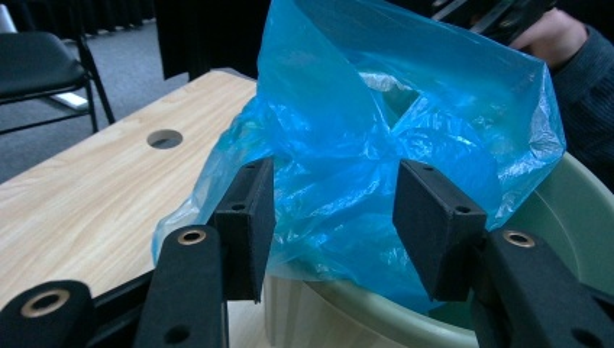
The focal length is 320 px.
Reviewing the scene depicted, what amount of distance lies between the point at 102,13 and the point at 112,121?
1.604 meters

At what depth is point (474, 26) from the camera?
0.273 metres

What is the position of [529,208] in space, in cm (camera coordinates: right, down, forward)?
(16.0, 2.4, 22.4)

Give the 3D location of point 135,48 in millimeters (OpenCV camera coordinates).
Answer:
(-1142, -837, 2077)

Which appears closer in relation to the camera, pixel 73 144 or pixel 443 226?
pixel 443 226

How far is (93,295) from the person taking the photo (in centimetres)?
28.5

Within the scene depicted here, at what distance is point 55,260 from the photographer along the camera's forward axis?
0.996 feet

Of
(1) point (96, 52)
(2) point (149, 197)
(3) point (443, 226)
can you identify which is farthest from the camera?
(1) point (96, 52)

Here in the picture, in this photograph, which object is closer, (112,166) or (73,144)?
(112,166)

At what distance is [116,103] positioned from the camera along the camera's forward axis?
1.574 metres

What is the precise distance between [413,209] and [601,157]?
382mm

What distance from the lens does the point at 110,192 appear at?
14.82 inches

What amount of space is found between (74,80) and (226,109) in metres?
0.671

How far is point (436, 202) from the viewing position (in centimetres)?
7.9

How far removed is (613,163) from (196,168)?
0.492 meters

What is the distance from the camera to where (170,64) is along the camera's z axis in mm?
1459

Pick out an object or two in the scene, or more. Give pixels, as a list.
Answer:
- bag [377,109]

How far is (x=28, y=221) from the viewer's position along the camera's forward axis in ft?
1.086
